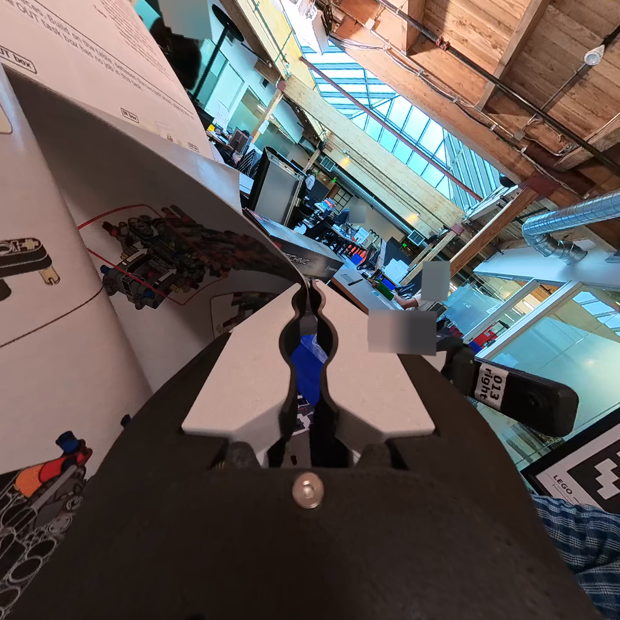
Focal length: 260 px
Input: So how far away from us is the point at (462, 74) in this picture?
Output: 3344 millimetres
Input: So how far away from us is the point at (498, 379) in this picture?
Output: 261 millimetres
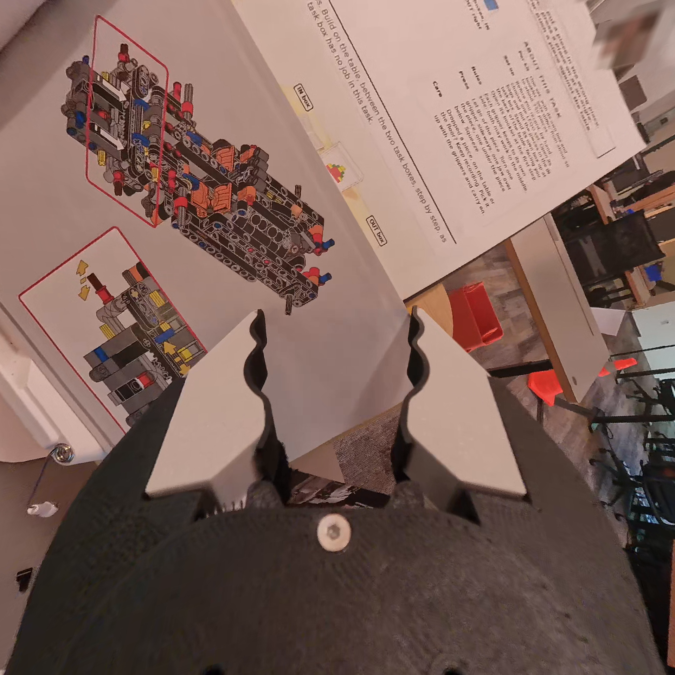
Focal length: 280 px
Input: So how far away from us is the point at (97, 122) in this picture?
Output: 135 millimetres
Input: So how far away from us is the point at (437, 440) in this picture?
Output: 70 millimetres
